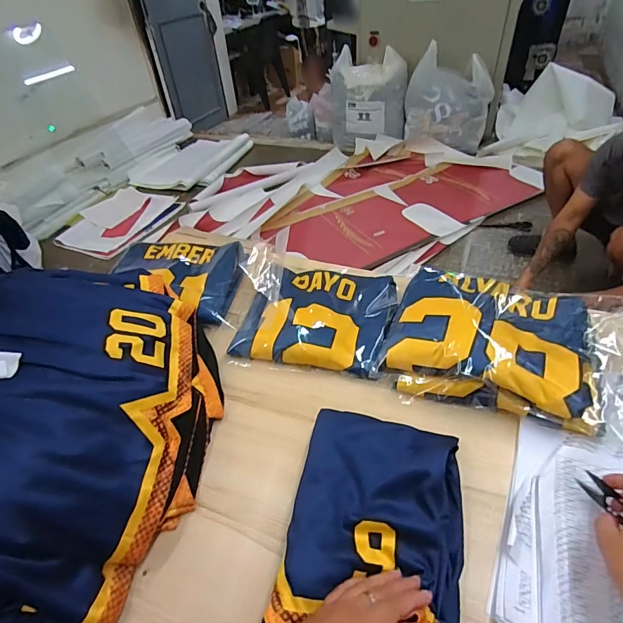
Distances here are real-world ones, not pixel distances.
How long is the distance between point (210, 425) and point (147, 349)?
134mm

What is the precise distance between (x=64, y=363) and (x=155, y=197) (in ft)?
7.508

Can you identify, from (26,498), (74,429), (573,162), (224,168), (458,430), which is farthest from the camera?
(224,168)

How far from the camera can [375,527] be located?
0.415 metres

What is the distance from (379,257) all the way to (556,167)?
2.620ft

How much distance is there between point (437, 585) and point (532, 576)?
0.099 metres

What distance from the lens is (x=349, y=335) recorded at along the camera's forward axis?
60.1 cm

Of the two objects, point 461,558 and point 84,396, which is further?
point 84,396

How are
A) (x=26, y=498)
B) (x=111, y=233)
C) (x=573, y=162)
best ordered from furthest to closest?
1. (x=111, y=233)
2. (x=573, y=162)
3. (x=26, y=498)

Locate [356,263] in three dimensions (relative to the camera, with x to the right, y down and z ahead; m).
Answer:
(0.218, -0.232, 1.937)

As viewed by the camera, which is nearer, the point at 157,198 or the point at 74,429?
the point at 74,429

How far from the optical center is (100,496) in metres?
0.411

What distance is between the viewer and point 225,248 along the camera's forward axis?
0.768 meters

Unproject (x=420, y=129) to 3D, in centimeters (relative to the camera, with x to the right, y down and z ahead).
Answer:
(71.0, -119.2, 263.2)

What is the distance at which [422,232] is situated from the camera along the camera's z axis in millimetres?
2070

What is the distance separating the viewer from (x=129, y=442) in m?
0.461

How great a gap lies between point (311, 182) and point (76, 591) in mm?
2366

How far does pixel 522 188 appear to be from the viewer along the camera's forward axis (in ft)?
7.951

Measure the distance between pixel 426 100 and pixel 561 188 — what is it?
1.272 metres

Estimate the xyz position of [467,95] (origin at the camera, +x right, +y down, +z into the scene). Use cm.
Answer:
(96.7, -134.2, 250.1)

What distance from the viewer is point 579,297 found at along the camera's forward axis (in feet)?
1.806

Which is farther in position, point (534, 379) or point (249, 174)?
point (249, 174)

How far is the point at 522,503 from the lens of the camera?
43.9cm
